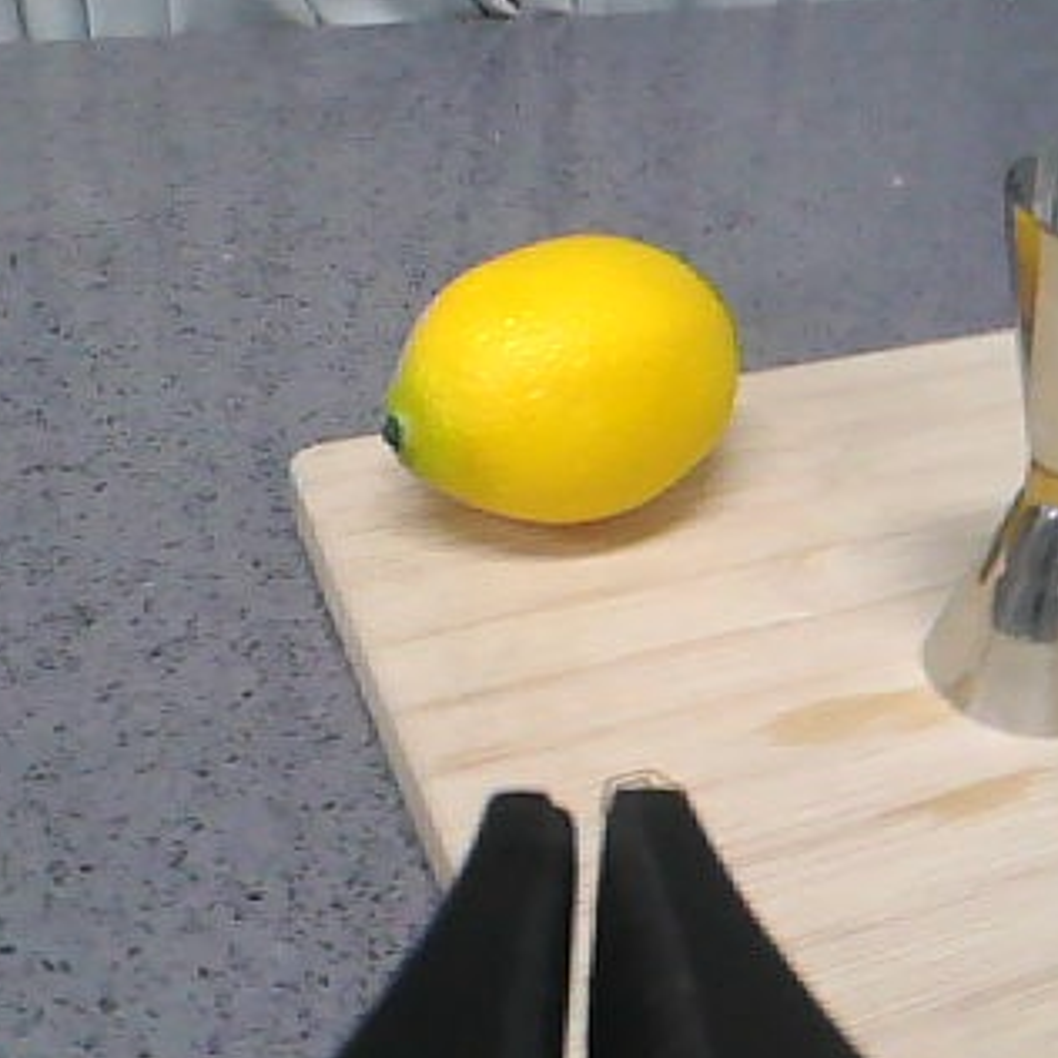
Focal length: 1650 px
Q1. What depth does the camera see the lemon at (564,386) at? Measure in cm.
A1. 35.5 cm

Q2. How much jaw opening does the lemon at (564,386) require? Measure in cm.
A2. 7.5 cm

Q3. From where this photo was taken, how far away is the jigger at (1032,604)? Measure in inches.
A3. 13.3 in

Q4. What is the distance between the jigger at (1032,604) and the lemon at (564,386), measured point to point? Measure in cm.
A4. 10.8 cm

